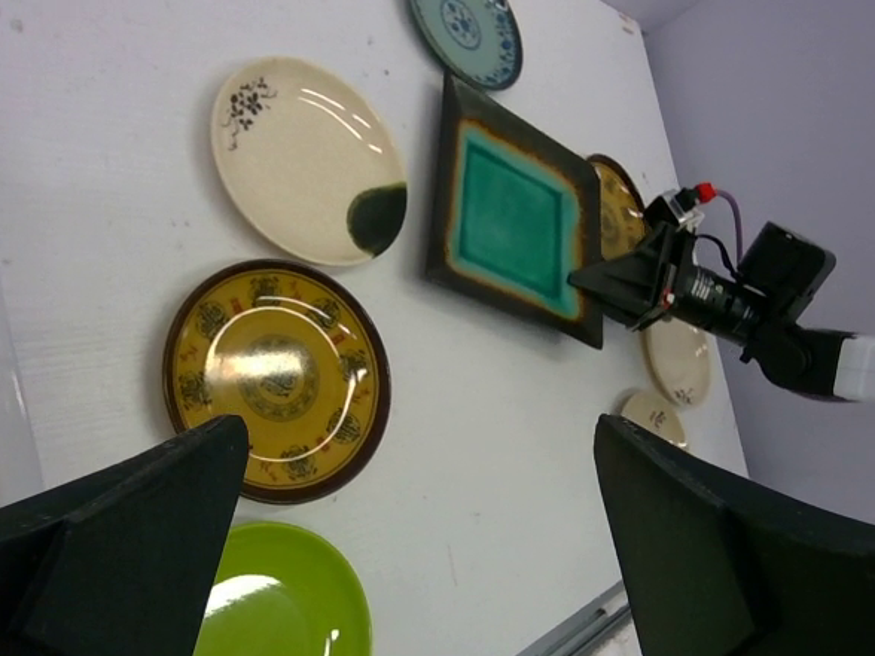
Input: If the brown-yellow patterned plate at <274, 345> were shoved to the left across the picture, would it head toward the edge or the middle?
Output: the edge
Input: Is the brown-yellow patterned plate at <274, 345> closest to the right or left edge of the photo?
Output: left
